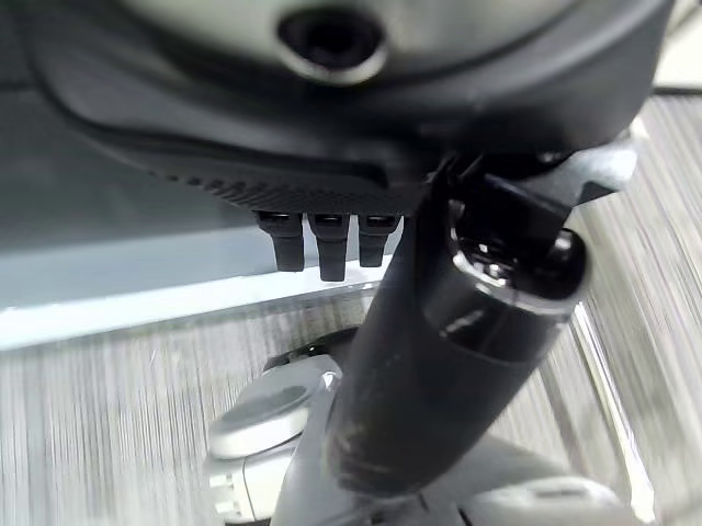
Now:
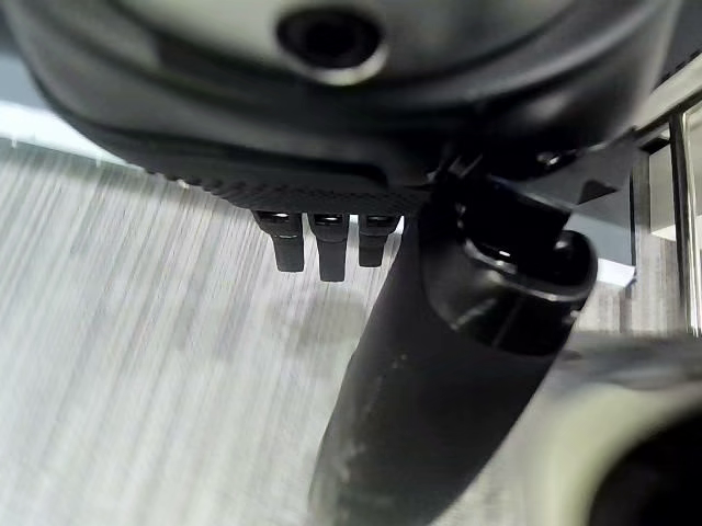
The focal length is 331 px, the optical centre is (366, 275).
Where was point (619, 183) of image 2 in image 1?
on the gripper
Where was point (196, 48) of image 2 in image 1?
on the gripper
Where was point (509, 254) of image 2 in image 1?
on the gripper
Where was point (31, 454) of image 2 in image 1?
out of view
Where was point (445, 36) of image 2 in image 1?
on the gripper
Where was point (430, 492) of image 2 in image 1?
on the gripper
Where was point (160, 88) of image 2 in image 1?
on the gripper
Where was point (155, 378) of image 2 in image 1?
out of view
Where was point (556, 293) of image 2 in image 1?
on the gripper
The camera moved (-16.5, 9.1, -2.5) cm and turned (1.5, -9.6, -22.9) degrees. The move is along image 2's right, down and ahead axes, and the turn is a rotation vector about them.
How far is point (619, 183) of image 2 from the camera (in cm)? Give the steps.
In image 1: it moves with the camera, so can't triangulate
Depth ≈ 6.9 cm
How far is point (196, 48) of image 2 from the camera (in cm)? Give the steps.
In image 1: it moves with the camera, so can't triangulate
Depth ≈ 4.5 cm
